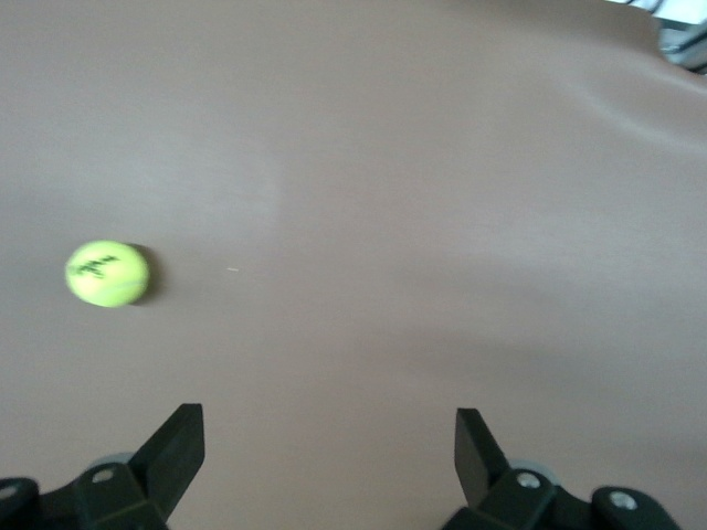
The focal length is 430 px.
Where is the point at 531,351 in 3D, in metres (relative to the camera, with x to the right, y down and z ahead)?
(0.203, 0.095, 0.495)

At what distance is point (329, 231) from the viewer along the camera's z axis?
18.84 inches

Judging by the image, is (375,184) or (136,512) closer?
(136,512)

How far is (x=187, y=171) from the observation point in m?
0.470

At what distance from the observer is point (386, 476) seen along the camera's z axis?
505 millimetres

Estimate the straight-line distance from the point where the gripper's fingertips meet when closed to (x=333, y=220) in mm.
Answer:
335

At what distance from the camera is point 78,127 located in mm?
464

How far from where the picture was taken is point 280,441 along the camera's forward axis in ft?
1.638

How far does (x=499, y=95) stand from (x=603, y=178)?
15.0 centimetres

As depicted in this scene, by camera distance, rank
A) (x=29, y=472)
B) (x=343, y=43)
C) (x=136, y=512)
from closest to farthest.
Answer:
(x=136, y=512) → (x=343, y=43) → (x=29, y=472)

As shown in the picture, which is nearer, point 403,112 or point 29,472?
point 403,112

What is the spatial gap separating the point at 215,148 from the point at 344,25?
19.2cm

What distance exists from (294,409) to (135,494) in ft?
1.357

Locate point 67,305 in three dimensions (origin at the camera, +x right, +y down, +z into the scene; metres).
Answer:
(-0.328, 0.040, 0.481)

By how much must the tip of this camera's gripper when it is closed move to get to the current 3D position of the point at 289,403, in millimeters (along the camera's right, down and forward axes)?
(-67, 93, 331)

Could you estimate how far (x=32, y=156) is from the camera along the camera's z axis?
0.466 meters

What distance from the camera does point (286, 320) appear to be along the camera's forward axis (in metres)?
0.487

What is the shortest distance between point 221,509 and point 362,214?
38.7 centimetres

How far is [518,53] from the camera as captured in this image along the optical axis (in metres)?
0.463

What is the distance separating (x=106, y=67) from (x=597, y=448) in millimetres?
707

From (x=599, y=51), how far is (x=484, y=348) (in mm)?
352

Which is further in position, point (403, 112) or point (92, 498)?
point (403, 112)

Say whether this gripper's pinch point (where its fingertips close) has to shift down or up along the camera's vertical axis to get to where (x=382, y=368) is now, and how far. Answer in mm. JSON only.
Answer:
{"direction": "down", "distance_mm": 51}

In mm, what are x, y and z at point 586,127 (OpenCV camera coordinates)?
(255, -158, 472)

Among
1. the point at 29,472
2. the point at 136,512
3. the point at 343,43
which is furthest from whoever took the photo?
the point at 29,472

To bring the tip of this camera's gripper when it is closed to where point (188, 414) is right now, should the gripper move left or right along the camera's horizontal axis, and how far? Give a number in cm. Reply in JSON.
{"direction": "left", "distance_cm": 4.5}

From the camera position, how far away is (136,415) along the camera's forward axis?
0.494m
